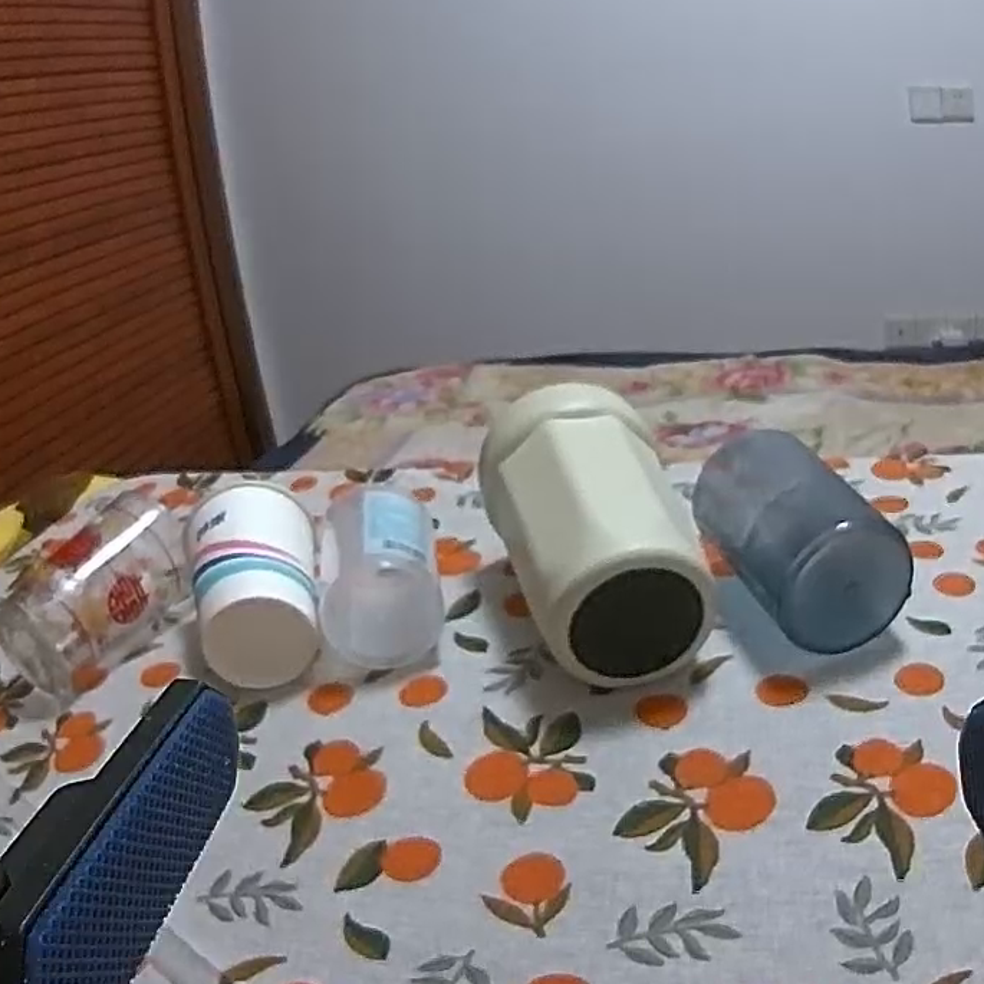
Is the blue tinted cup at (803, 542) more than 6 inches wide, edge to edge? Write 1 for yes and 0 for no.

0

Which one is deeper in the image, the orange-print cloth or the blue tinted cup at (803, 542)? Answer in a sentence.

Of the blue tinted cup at (803, 542) and the orange-print cloth, the one with the larger depth is the blue tinted cup.

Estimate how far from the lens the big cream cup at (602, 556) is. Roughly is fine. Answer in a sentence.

Along the camera's viewing axis, the big cream cup at (602, 556) is 13 inches out.

